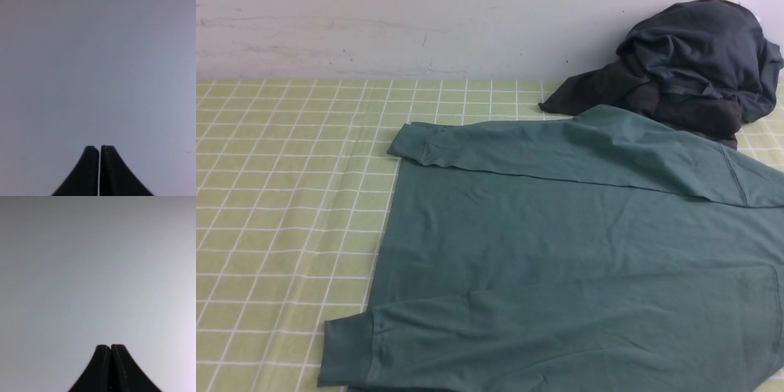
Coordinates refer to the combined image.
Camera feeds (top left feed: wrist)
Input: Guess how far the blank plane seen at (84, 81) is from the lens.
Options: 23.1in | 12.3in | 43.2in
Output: 23.1in
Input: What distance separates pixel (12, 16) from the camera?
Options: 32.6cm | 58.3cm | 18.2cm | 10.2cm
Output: 58.3cm
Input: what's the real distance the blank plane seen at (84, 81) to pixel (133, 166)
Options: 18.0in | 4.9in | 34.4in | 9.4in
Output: 9.4in
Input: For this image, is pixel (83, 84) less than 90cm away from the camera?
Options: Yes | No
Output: Yes
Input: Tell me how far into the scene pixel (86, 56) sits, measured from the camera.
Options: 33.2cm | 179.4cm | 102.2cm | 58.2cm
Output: 58.2cm
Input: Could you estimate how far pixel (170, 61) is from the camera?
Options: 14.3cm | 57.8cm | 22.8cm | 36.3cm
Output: 57.8cm
